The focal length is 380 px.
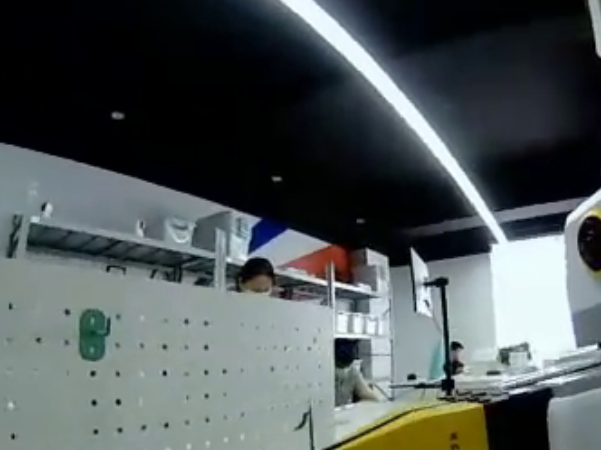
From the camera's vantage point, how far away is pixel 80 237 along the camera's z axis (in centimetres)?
222.5

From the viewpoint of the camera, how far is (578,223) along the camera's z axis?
0.13 m

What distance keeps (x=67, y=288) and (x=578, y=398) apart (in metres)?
0.34

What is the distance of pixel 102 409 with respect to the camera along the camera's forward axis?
26.9 cm

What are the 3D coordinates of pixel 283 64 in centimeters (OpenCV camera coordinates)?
(-11.4, -109.3, 241.8)

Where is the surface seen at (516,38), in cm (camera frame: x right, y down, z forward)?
(139.5, -133.9, 205.8)

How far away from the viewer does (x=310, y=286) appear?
3504mm

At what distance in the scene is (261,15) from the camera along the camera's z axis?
79.22 inches

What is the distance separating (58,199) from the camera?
2.51 meters

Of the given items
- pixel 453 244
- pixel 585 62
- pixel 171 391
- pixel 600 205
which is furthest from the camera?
pixel 453 244

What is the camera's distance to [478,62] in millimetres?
2335

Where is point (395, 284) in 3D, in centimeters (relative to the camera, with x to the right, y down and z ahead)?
(145.2, 88.3, 568.1)

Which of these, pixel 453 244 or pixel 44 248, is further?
pixel 453 244

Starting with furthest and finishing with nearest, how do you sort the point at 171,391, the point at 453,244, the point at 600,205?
the point at 453,244 > the point at 171,391 > the point at 600,205

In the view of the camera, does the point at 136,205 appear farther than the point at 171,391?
Yes

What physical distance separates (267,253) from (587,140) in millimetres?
3711

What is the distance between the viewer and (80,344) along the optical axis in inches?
10.73

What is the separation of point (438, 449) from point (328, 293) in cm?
340.2

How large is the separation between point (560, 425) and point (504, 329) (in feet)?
18.43

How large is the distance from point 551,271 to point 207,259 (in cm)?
465.4

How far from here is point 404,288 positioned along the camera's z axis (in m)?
5.57

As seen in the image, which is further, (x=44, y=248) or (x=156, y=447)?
(x=44, y=248)

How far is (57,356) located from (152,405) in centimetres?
10.6
